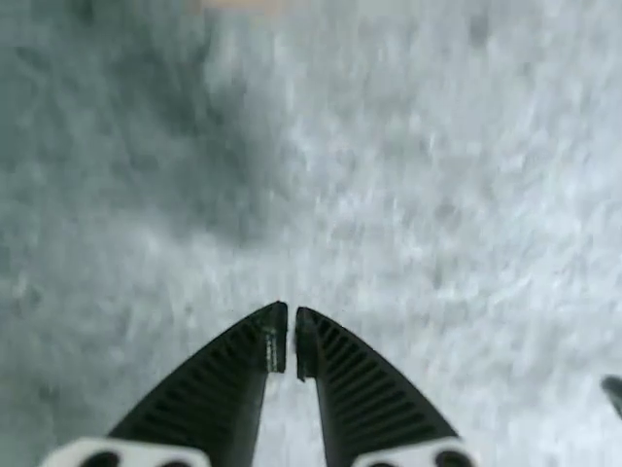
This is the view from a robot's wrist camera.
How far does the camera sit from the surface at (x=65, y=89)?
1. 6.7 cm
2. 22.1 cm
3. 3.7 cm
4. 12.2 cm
4
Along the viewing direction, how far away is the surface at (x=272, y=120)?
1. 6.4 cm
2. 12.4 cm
2
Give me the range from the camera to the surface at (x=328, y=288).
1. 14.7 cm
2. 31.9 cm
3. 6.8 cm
1
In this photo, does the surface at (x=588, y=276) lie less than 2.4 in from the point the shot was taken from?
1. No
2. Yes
1
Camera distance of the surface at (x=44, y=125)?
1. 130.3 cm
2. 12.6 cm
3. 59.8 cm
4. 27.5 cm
2
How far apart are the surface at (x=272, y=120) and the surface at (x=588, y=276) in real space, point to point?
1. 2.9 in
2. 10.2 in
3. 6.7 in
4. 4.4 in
4
